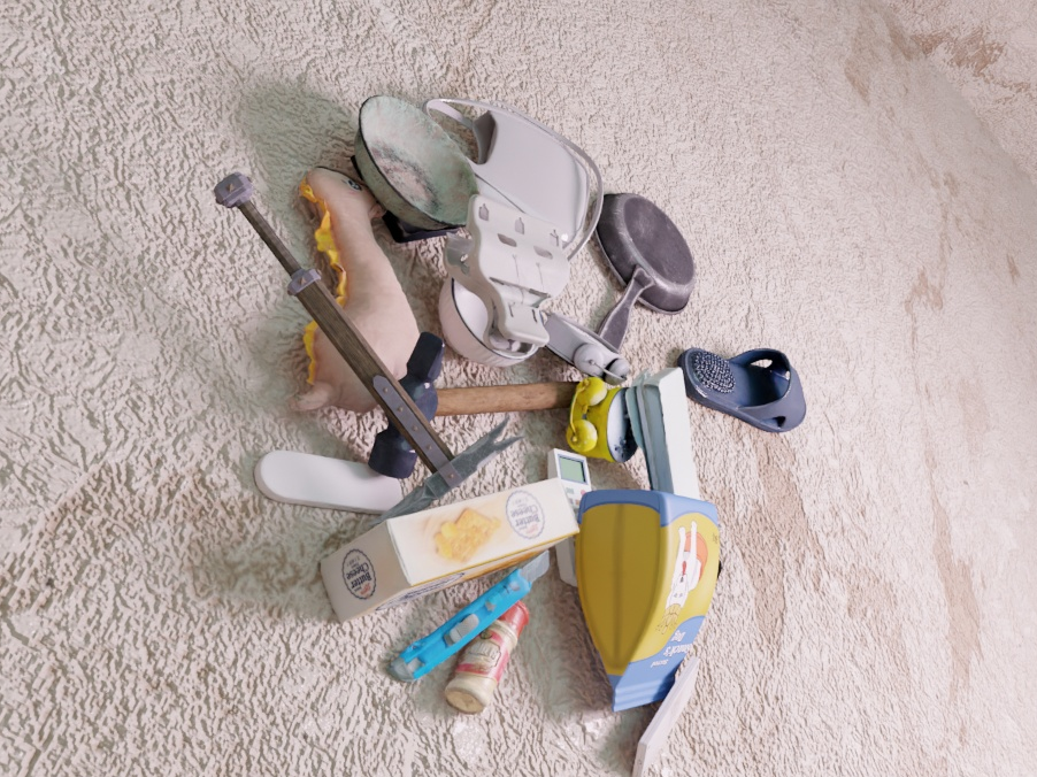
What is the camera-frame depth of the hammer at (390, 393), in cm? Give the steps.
Edges: (214, 188), (457, 487)
Actual size parallel to the image plane ≈ 31.8 cm
Apparent size = √((457 - 214)² + (487 - 188)²) = 385 px
Focal length ≈ 1050 px
Distance from the camera = focal length · actual size / apparent size = 1050 · 31.8 / 385 = 86.7 cm
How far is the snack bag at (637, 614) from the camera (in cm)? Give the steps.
Edges: (637, 489), (637, 707)
Actual size parallel to the image plane ≈ 21.6 cm
Apparent size = 707 - 489 = 218 px
Distance from the camera = focal length · actual size / apparent size = 1050 · 21.6 / 218 = 104.0 cm
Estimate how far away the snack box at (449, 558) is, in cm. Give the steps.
Edges: (324, 586), (571, 503)
Actual size parallel to the image plane ≈ 22.5 cm
Apparent size = √((571 - 324)² + (586 - 503)²) = 261 px
Distance from the camera = focal length · actual size / apparent size = 1050 · 22.5 / 261 = 90.5 cm
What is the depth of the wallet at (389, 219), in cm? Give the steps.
Edges: (349, 157), (454, 230)
Actual size parallel to the image plane ≈ 13.5 cm
Apparent size = √((454 - 349)² + (230 - 157)²) = 128 px
Distance from the camera = focal length · actual size / apparent size = 1050 · 13.5 / 128 = 110.7 cm
